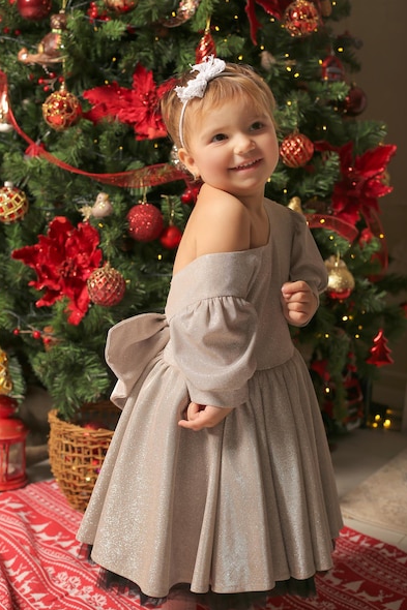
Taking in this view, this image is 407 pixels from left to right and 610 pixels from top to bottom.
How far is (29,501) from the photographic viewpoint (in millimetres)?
2163

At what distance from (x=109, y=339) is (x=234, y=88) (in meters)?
0.49

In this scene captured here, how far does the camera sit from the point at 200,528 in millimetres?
1342

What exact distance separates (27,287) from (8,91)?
53 centimetres

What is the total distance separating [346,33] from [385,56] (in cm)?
39

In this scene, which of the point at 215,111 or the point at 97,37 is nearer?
the point at 215,111

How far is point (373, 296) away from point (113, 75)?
0.95 m

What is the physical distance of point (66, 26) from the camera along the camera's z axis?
1.95m

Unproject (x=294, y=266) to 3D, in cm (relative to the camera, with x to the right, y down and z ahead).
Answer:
(17, -7, 144)

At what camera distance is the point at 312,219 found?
2.09m

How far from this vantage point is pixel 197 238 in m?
1.30

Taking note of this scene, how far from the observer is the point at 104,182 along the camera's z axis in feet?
6.43

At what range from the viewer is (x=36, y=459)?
8.07ft

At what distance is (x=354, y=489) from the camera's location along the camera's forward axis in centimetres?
230

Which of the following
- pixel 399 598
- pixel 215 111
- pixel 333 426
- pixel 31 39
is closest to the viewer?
pixel 215 111

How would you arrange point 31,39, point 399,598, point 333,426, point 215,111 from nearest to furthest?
point 215,111 < point 399,598 < point 31,39 < point 333,426

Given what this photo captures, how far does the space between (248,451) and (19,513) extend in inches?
39.5

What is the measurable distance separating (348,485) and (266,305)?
3.78 feet

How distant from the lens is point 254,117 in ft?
4.16

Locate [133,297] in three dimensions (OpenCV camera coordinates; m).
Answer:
(-0.18, -0.02, 1.97)

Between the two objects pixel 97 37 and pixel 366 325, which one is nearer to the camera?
pixel 97 37

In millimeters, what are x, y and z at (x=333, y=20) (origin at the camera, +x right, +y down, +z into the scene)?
(395, -864, 2393)

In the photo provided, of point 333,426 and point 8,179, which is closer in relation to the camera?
point 8,179
